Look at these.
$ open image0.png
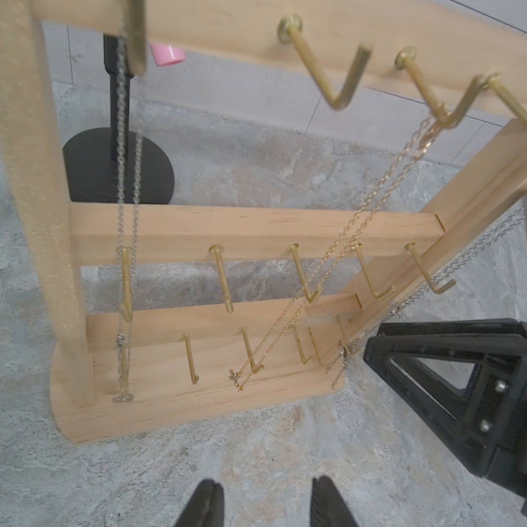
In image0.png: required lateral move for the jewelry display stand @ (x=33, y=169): Left.
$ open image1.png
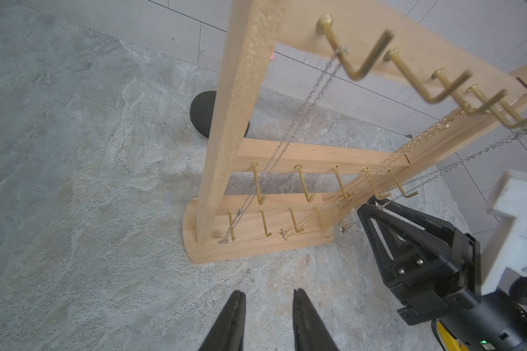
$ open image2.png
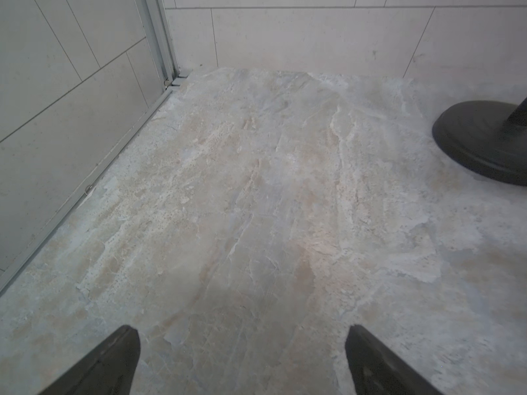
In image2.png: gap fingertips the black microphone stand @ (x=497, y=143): 11.3 inches.
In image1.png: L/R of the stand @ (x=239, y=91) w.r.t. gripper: Left.
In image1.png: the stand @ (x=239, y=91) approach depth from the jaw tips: 1.1 inches.
